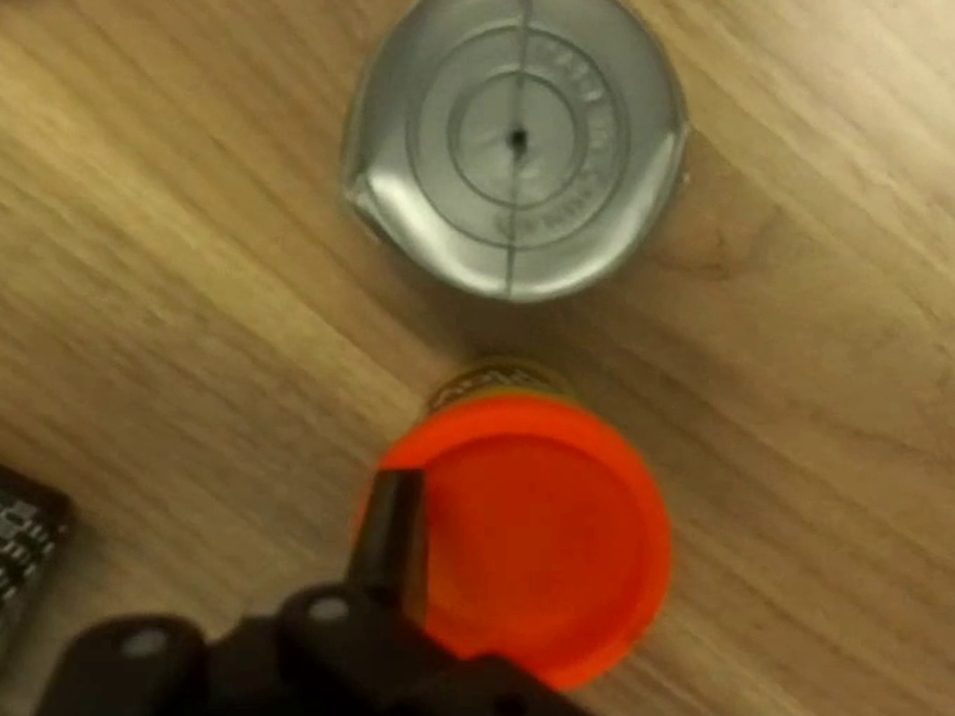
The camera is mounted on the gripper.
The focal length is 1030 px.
Reading the picture downward from its upper edge, which comes last, the grey-topped can @ (515, 134) or the orange lid @ (546, 521)?
the orange lid

If rows were numbered upward starting from the bottom edge, which of the orange lid @ (546, 521) or the grey-topped can @ (515, 134) would be in a lower-numbered row?
the orange lid

